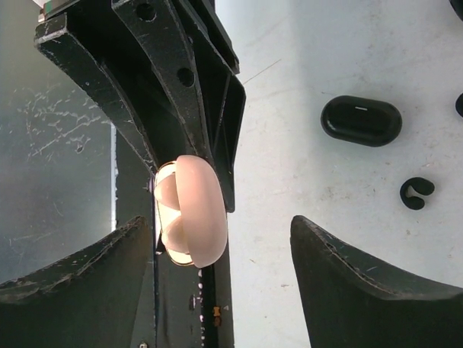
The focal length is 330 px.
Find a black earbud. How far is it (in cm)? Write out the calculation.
Position in the image: (419, 183)
Opposite edges: (406, 205), (424, 179)
Apparent size = sqrt((424 - 406)^2 + (205 - 179)^2) = 32 px
Real size ≈ 2.5 cm
Distance from the camera = focal length * real size / apparent size = 330 * 2.5 / 32 = 25.8 cm
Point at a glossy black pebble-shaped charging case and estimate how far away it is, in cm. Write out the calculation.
Position in the image: (361, 121)
Opposite edges: (322, 112), (400, 129)
Apparent size = sqrt((400 - 322)^2 + (129 - 112)^2) = 80 px
Real size ≈ 6.6 cm
Distance from the camera = focal length * real size / apparent size = 330 * 6.6 / 80 = 27.2 cm
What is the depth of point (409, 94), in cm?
28.4
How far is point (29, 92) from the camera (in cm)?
53.9
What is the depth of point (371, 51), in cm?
30.3
